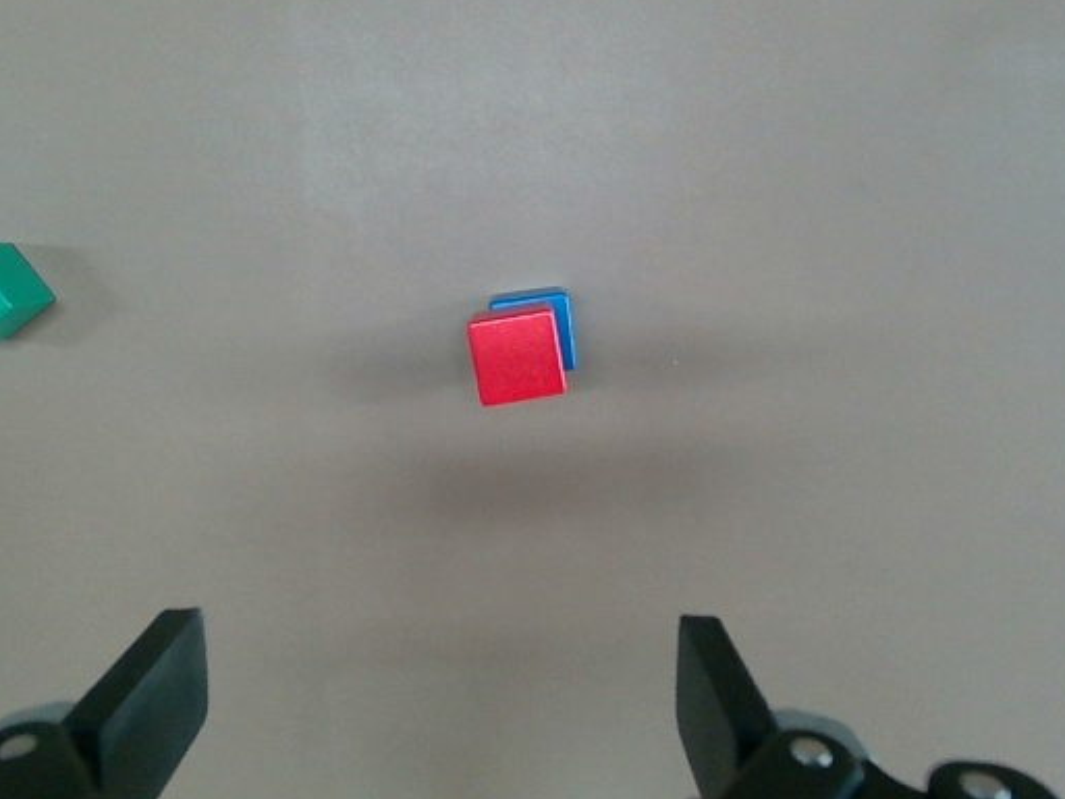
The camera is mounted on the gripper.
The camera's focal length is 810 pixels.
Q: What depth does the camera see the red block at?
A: 45.0 cm.
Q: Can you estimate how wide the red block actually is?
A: 4.8 cm.
